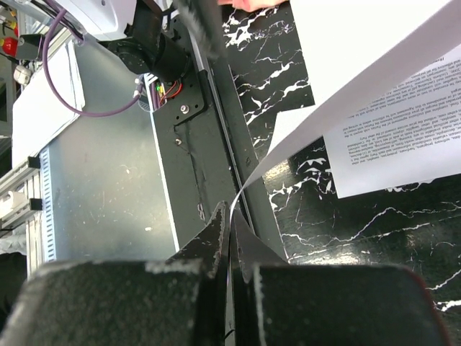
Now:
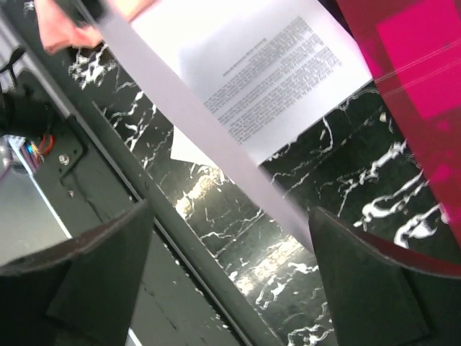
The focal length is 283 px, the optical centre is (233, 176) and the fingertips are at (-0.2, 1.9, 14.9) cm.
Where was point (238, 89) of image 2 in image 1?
[386, 103]
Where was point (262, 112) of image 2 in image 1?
[403, 138]
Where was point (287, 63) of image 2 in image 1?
[458, 94]
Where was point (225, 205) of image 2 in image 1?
[321, 215]
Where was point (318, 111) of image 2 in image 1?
out of view
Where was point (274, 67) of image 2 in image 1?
[440, 94]
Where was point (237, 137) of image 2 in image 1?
[362, 153]
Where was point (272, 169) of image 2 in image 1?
[387, 201]
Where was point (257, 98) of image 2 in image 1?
[403, 121]
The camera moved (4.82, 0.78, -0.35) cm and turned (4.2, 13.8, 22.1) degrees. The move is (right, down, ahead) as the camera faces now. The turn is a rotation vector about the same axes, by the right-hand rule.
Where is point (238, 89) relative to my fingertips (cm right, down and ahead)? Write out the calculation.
Match in image 1: (386, 103)
Lens distortion: small
Corrected for the turn = (386, 103) rotated by (-4.2, -13.8, -22.1) degrees = (276, 95)
Parallax in x = 276 − 238 = 38 px
Pixels from centre = 276 − 233 = 43 px
Depth = (focal length × move right − pixels from centre × move ahead) ÷ parallax = (283 × 4.82 − 43 × (-0.35)) ÷ 38 = (1364.06 − (-15.05)) ÷ 38 = 1379.11 ÷ 38 = 36.3 cm
Right of the camera = (x − centre x) × depth ÷ focal length = (238 − 233) × 36.3 ÷ 283 = 0.6 cm
Down from the camera = (y − centre y) × depth ÷ focal length = (89 − 176) × 36.3 ÷ 283 = -11.2 cm
Offset = (right, down, depth) − fingertips = (0.6, -11.2, 36.3) − (-0.2, 1.9, 14.9) = (0.8, -13.1, 21.4) cm
Between the fingers? no
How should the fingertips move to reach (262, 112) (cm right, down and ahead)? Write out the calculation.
Match in image 1: (403, 138)
Lens distortion: small
Corrected for the turn = (403, 138) rotated by (-4.2, -13.8, -22.1) degrees = (301, 119)
Parallax in x = 301 − 262 = 39 px
Pixels from centre = 301 − 233 = 68 px
Depth = (focal length × move right − pixels from centre × move ahead) ÷ parallax = (283 × 4.82 − 68 × (-0.35)) ÷ 39 = (1364.06 − (-23.8)) ÷ 39 = 1387.86 ÷ 39 = 35.6 cm
Right of the camera = (x − centre x) × depth ÷ focal length = (262 − 233) × 35.6 ÷ 283 = 3.6 cm
Down from the camera = (y − centre y) × depth ÷ focal length = (112 − 176) × 35.6 ÷ 283 = -8.1 cm
Offset = (right, down, depth) − fingertips = (3.6, -8.1, 35.6) − (-0.2, 1.9, 14.9) = (3.8, -10.0, 20.7) cm
Between the fingers? no
